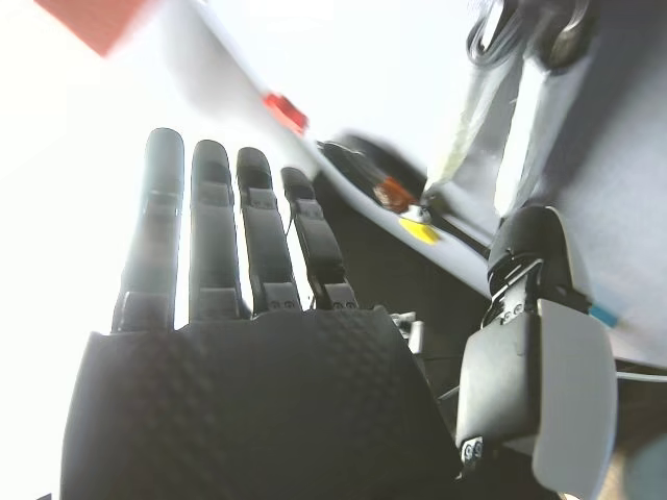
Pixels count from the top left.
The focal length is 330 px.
What depth would a depth sensor at the camera report for the spot at (562,59)? No need to be exact.

12 cm.

distance from camera to the spot at (577,89)? No need to be exact.

13 cm.

camera to the spot at (578,81) distance pls
No need to be exact.

13 cm.

What's the straight distance from the spot at (562,118) over to the spot at (562,59)? No need to be exact.

4 cm.

Need depth of the spot at (543,53) from the camera. No need to be exact.

12 cm.

Of the spot at (617,340) and the spot at (493,156), which one is farther from the camera?

The spot at (617,340).

Length of the straight line joining the spot at (578,81) and the spot at (493,156)? No need to be exact.

11 cm.

